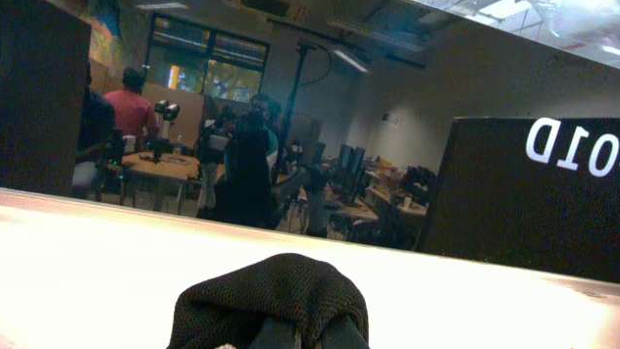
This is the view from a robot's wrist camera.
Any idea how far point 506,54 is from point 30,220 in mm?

799

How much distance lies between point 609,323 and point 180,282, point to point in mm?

860

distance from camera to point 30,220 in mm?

449

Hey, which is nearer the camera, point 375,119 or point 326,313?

point 326,313

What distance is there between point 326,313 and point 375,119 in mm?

518

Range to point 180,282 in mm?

498

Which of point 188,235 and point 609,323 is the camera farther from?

point 609,323

